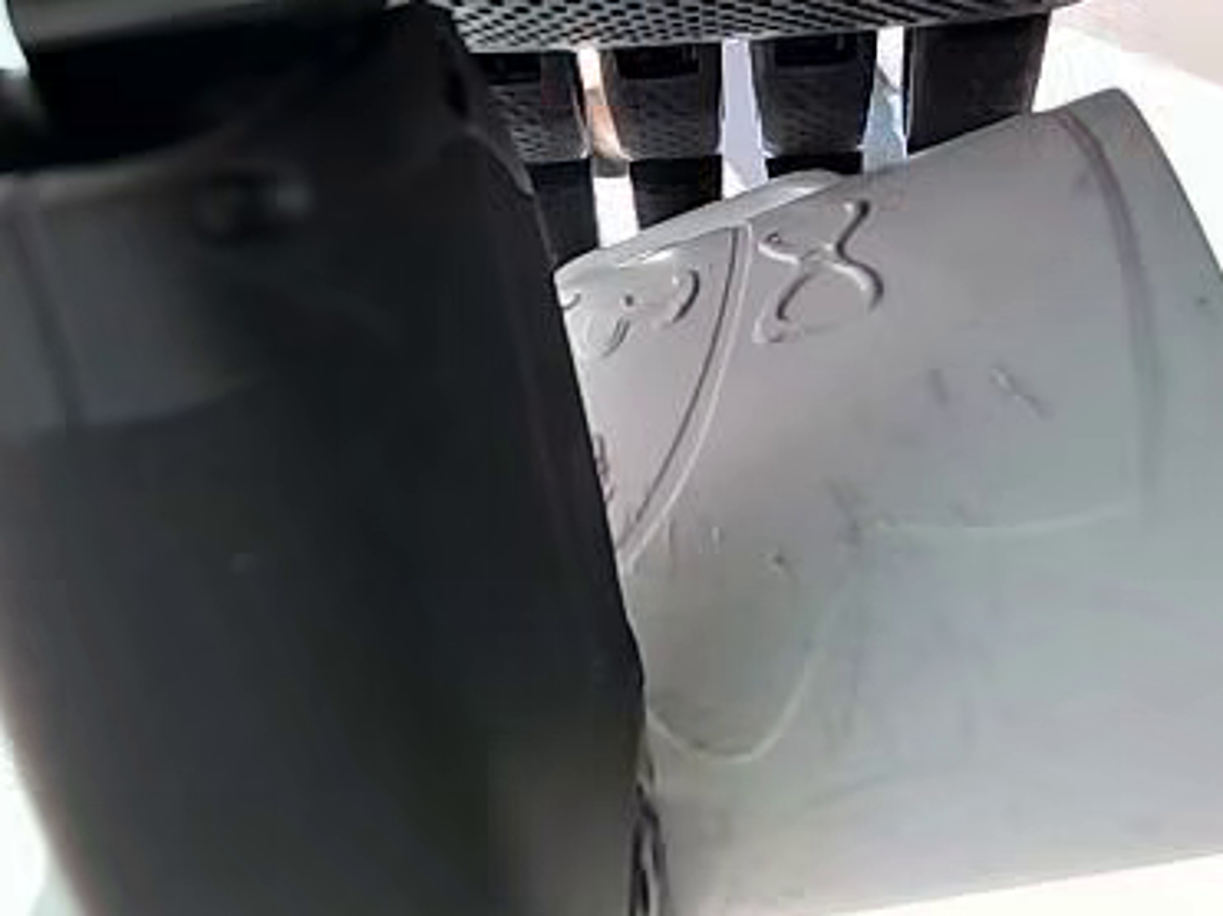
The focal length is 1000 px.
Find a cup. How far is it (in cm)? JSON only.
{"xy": [997, 518], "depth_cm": 8.6}
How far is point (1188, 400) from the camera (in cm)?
8.5
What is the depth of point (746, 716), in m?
0.087
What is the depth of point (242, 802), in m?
0.050
